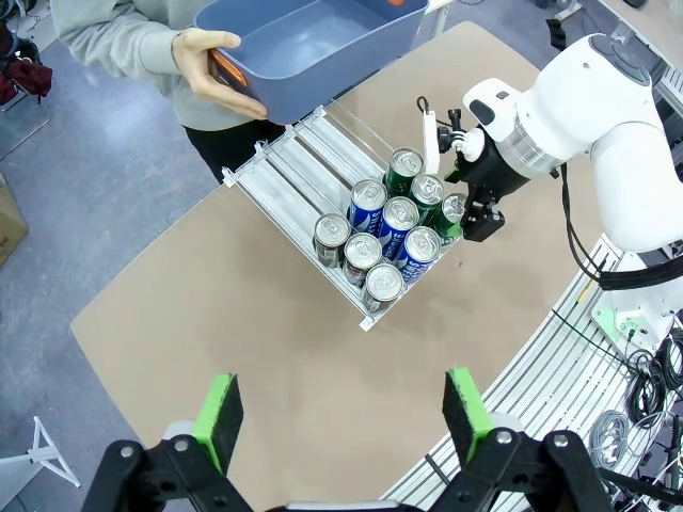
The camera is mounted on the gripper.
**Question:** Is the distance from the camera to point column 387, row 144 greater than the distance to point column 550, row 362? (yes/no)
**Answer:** Yes

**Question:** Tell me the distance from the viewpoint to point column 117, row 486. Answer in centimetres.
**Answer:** Roughly 7.0 centimetres.

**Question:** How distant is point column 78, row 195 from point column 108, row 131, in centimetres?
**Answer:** I get 39.7 centimetres.

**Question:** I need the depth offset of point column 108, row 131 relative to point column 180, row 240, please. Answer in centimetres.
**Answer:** I'd say 109.9 centimetres.

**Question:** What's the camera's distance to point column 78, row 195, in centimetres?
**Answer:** Around 164.0 centimetres.

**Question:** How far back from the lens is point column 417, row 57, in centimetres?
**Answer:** It's roughly 80.0 centimetres from the lens.

